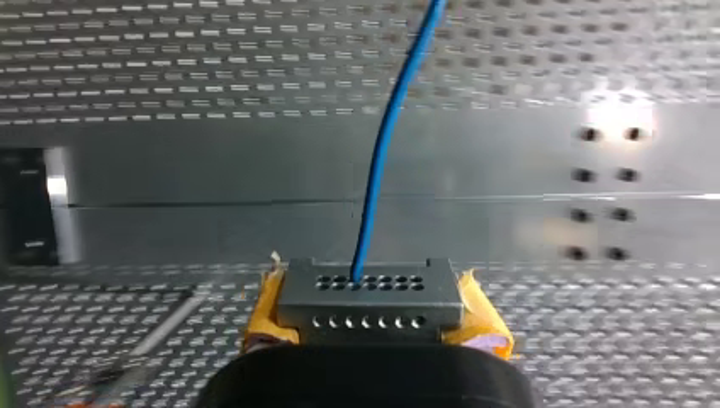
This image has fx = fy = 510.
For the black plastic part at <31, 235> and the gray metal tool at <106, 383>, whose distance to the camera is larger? black plastic part
